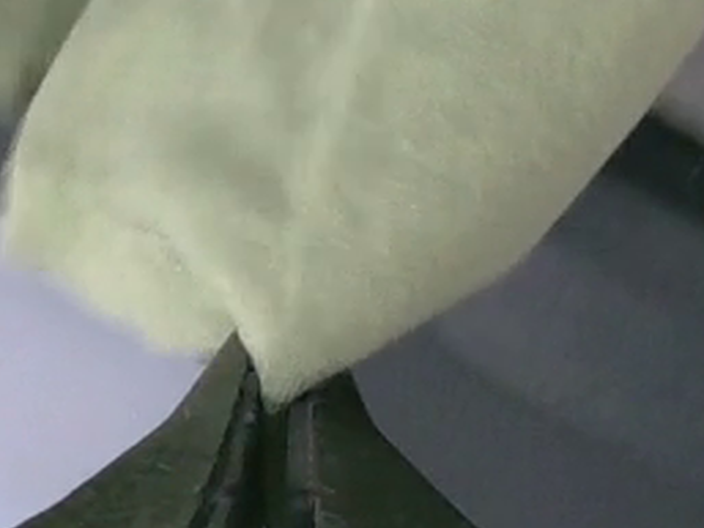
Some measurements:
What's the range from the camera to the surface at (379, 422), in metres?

The depth is 0.247 m.

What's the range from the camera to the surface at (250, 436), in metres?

The depth is 0.106 m.

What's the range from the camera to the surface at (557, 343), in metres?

The depth is 0.210 m.

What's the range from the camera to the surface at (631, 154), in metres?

The depth is 0.184 m.

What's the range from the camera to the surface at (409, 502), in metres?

The depth is 0.088 m.

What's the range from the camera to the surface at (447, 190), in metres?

The depth is 0.139 m.

